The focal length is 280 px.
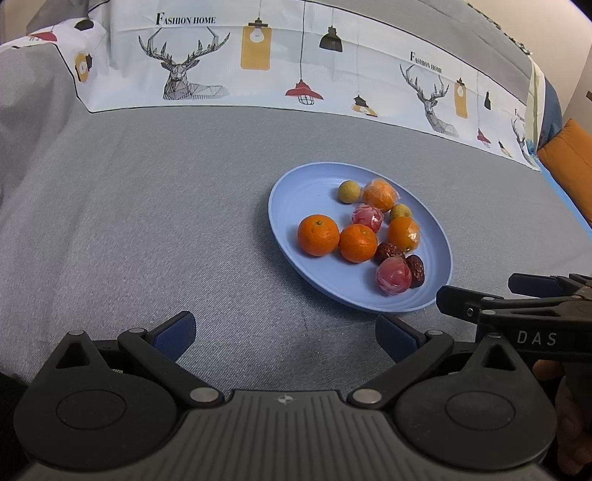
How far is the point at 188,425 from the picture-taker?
46mm

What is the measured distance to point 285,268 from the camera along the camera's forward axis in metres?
0.239

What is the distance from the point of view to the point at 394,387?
0.202 feet

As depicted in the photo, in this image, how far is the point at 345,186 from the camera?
0.308m

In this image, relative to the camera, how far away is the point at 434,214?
35.4cm

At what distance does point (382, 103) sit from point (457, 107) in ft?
0.996

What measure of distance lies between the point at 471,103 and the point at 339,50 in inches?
19.37

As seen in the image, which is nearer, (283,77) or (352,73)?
(283,77)

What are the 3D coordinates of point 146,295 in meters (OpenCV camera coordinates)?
(-0.116, 0.042, 0.190)

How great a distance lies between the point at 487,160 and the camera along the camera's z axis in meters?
0.616

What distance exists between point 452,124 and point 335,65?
0.388 meters

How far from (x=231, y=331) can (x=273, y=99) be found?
44.4 cm

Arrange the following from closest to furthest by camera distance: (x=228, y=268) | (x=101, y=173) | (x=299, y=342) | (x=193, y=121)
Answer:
1. (x=299, y=342)
2. (x=228, y=268)
3. (x=101, y=173)
4. (x=193, y=121)

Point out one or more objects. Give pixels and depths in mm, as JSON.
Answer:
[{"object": "shared plate", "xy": [292, 192], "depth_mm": 292}]

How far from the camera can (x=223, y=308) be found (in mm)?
201

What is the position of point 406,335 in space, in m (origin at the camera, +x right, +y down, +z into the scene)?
(0.047, 0.040, 0.106)

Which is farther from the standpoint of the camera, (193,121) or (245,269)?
(193,121)

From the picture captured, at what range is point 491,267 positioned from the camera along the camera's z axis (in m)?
0.310
